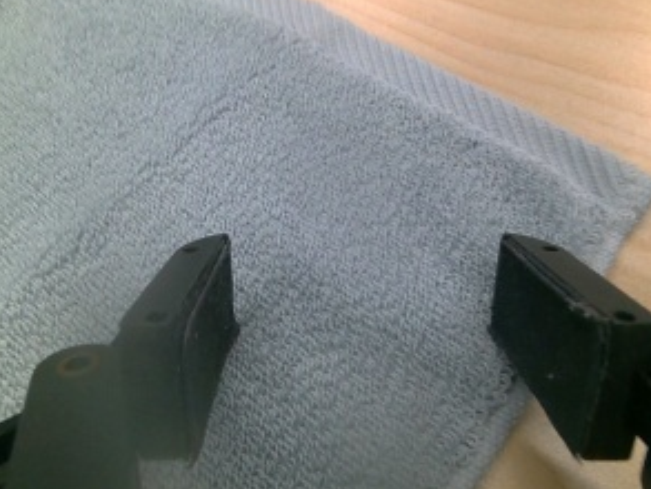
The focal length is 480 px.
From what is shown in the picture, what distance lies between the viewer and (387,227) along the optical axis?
107 mm

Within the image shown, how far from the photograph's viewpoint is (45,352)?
0.101 m

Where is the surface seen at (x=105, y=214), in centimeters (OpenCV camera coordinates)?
(-5.5, -0.8, 11.9)

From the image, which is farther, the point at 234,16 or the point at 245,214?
the point at 234,16

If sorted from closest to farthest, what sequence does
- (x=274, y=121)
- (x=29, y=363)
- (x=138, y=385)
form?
(x=138, y=385) < (x=29, y=363) < (x=274, y=121)

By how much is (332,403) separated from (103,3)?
15.7cm

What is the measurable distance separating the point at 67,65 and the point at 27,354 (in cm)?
10.0

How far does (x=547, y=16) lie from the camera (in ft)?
0.499

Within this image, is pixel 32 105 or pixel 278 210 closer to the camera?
pixel 278 210

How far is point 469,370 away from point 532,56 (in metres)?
0.104

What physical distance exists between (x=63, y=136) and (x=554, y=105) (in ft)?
0.467

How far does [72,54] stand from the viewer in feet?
0.515

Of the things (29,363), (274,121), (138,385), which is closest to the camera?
(138,385)

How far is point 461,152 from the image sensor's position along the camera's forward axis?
0.114 meters

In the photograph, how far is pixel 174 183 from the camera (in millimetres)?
124

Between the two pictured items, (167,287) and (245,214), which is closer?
(167,287)

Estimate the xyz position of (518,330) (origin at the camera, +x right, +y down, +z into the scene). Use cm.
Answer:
(3.4, 1.5, 8.5)

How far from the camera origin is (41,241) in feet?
0.384

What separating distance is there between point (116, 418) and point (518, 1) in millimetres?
166

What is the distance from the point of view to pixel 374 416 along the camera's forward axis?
0.296 feet

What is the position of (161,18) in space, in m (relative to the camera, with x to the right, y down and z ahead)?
(-0.055, -0.076, 0.160)

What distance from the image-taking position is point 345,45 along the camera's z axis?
0.464 feet

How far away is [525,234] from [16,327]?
0.111 metres
